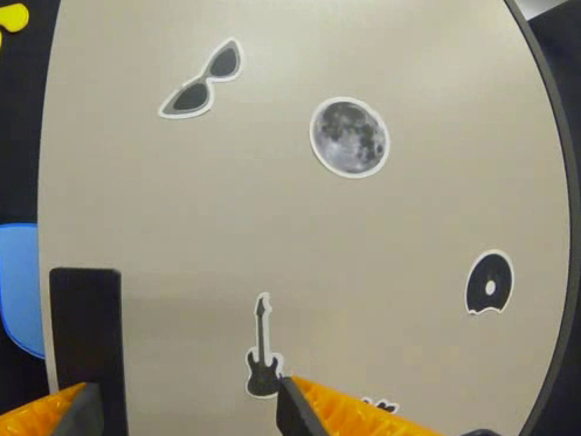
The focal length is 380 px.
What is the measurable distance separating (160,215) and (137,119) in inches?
2.23

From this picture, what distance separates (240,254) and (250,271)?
1.1cm

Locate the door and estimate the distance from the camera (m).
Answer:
(319, 253), 0.193 m

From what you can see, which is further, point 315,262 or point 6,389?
point 6,389

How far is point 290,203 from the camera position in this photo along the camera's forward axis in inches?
7.49

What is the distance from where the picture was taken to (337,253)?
19.6 cm

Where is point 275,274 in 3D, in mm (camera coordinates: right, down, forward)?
(-7, 31, 185)

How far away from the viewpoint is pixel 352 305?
0.197 metres

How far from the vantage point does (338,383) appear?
0.193m

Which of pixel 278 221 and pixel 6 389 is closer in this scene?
pixel 278 221

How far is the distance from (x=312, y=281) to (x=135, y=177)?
10.7 cm

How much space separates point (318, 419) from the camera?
4.43 inches

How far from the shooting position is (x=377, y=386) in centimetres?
20.1

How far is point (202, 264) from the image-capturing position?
17.4 cm

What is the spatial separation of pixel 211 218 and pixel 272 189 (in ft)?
0.115

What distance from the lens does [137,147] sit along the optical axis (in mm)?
168

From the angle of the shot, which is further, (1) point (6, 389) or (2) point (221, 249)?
(1) point (6, 389)

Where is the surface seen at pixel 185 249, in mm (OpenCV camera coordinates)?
(-49, 17, 172)
